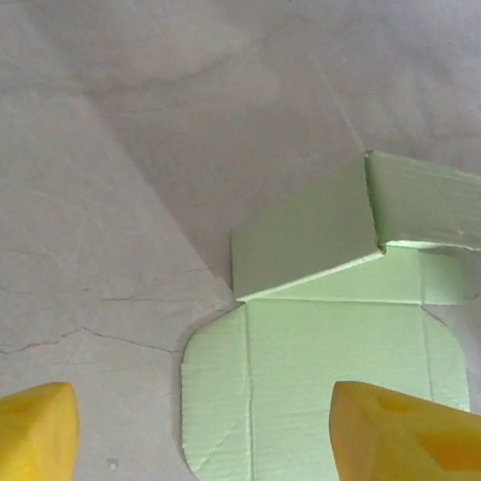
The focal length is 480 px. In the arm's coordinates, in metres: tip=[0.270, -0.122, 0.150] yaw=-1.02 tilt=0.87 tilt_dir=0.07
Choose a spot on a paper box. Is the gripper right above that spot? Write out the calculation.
Paper box: at (339, 348)
Spot straight below the gripper: (56, 388)
Error right in the picture: about 0.161 m
Error up in the picture: about 0.018 m
Picture right, in the arm's axes = (cos(yaw), sin(yaw)) = (cos(-1.02), sin(-1.02)) = (0.523, -0.852)
Picture up, in the arm's axes = (-sin(yaw), cos(yaw)) = (0.852, 0.523)
Move = error right * picture right + error up * picture up = 0.161 * (0.523, -0.852) + 0.018 * (0.852, 0.523) = (0.100, -0.128) m
Target = tip + move = (0.270, -0.122) + (0.100, -0.128) = (0.370, -0.250) m
Distance to move = sqrt(0.100^2 + (-0.128)^2) = 0.162 m
Lined up (within 0.02 m)? 0.162 >= 0.02, so no
